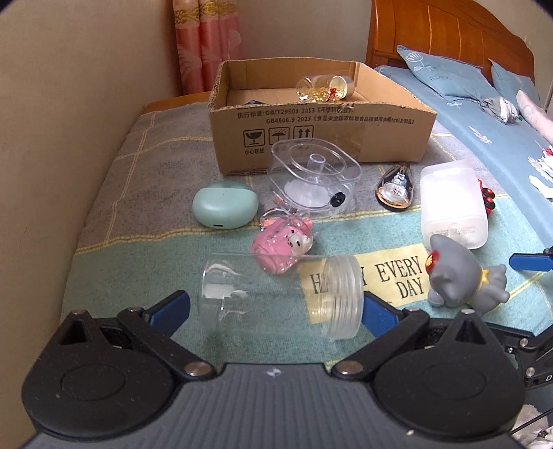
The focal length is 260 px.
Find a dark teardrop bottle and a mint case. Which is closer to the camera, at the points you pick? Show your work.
Dark teardrop bottle: pixel (396, 190), depth ≈ 24.1 cm
Mint case: pixel (225, 207), depth ≈ 21.5 cm
Depths: 21.5 < 24.1
Closer: mint case
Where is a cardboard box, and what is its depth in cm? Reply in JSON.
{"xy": [311, 138], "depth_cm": 24.5}
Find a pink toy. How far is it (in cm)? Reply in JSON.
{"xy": [280, 245], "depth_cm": 18.5}
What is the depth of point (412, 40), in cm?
96.5
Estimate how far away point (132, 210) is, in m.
0.239
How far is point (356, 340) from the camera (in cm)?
16.1
